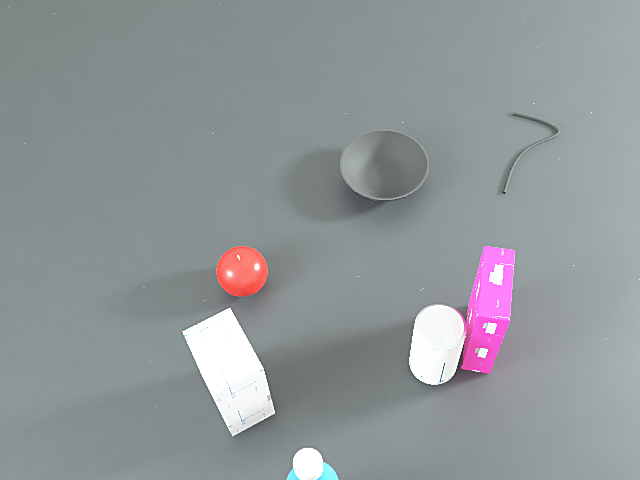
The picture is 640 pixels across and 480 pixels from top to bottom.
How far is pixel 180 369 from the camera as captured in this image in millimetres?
1084

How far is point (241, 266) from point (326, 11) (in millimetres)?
617

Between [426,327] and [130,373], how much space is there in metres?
0.427

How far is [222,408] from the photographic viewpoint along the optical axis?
3.084ft

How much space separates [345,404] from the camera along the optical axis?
104.7 cm

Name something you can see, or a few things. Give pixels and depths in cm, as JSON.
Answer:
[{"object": "bowl", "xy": [384, 165], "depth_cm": 125.8}, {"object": "box", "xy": [231, 371], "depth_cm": 91.0}]

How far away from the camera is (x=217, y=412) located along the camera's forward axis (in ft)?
3.439

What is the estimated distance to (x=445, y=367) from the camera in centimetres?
100.5

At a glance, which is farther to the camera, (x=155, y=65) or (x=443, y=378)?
(x=155, y=65)

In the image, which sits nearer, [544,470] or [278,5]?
[544,470]

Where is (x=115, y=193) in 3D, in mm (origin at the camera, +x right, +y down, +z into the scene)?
(-336, -76, 1254)

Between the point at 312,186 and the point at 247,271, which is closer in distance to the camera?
the point at 247,271

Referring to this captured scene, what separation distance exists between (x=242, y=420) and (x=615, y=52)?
93.4cm

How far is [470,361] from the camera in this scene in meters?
1.041

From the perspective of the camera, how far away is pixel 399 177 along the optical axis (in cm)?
124.3

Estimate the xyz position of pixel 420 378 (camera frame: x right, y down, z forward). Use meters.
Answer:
(0.138, 0.190, 1.051)

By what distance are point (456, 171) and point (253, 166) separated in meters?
0.335

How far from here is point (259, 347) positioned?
1.097m
